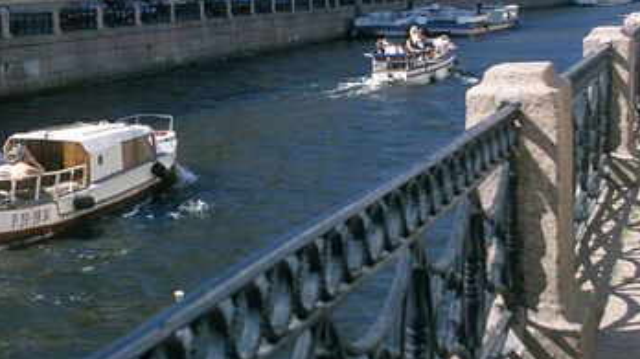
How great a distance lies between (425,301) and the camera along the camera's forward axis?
10.3ft

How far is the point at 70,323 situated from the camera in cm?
1135

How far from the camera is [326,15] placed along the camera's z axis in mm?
56433

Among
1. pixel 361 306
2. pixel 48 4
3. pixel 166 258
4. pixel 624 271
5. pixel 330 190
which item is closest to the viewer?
pixel 624 271

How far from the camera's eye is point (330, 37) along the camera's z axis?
2243 inches

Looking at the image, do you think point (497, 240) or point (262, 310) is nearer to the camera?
point (262, 310)

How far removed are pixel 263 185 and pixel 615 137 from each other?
1032cm

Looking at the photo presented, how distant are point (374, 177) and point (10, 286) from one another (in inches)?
293

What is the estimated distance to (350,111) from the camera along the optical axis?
28162mm

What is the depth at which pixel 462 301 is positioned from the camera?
364cm

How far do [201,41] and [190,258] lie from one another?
29.1m

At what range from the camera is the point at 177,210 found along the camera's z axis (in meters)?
16.8

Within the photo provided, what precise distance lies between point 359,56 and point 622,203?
131ft

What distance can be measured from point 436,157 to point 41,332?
8.53 meters

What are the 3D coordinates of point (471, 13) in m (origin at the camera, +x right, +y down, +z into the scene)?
(8.18, -8.96, 62.07)

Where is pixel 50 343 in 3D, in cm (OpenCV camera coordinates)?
(-257, 156, 1078)

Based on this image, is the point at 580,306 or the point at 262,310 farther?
the point at 580,306

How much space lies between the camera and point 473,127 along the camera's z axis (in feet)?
12.4

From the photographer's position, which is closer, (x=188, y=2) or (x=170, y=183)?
(x=170, y=183)

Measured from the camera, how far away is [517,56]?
44965 mm

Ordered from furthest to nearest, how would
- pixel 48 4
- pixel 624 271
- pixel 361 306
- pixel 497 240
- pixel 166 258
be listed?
pixel 48 4 → pixel 166 258 → pixel 361 306 → pixel 624 271 → pixel 497 240

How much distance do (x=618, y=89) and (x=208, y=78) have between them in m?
29.7

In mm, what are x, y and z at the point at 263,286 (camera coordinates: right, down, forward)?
(-103, 195, 2087)
